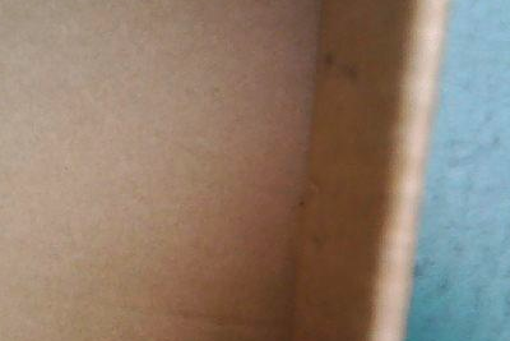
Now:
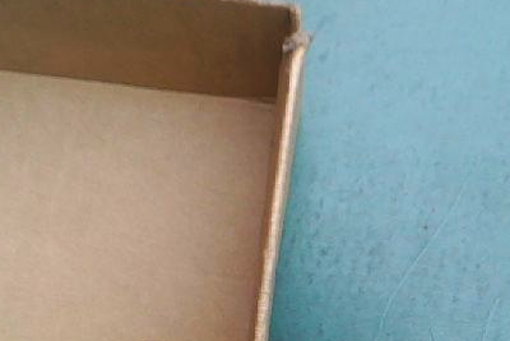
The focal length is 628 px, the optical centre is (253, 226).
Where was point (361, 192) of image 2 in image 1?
[496, 144]
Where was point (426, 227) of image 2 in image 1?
out of view
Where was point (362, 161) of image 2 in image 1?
[500, 77]
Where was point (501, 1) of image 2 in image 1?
out of view
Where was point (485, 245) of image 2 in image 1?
out of view
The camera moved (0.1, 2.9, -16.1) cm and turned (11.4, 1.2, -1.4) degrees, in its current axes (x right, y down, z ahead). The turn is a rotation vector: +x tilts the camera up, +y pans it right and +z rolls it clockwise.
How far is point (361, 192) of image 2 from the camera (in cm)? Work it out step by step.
Same point in image 1: (496, 144)
Lens distortion: small
Without the rotation = (496, 144) rotated by (-11.4, -1.2, 1.4) degrees = (480, 275)
Shift in x = 480 − 361 = 119 px
Pixels from centre = 480 − 253 = 227 px
Depth = (focal length × move right − pixels from centre × move ahead) / shift = (628 × 0.1 − 227 × (-16.1)) / 119 = (62.8 − (-3654.7)) / 119 = 3717.5 / 119 = 31.2 cm
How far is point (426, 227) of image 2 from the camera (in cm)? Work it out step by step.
Same point in image 1: out of view, so can't triangulate
Depth ≈ 31.0 cm
